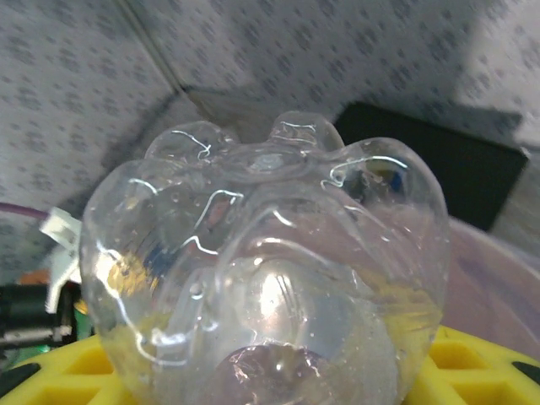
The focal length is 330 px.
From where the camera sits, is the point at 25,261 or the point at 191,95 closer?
the point at 25,261

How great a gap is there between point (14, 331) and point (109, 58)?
0.673 meters

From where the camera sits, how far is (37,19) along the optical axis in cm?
62.2

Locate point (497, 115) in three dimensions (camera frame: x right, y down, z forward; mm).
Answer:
(364, -141, 525)

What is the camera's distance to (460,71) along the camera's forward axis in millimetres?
495

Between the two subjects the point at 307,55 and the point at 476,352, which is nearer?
the point at 476,352

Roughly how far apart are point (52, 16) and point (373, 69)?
0.626 metres

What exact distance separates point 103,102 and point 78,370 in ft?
2.753

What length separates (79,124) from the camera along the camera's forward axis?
744 millimetres

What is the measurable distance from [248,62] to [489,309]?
652 mm

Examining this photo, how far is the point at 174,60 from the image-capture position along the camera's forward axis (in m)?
0.852

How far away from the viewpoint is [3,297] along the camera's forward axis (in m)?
0.277

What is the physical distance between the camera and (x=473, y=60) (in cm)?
47.2

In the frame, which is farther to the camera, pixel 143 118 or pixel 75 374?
pixel 143 118

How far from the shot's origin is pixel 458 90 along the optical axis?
0.524 meters

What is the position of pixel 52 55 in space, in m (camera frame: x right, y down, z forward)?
(-0.442, -0.299, 0.660)

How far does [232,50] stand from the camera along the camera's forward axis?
2.322 ft

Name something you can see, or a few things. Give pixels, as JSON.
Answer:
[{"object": "clear bottle", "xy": [270, 253]}]
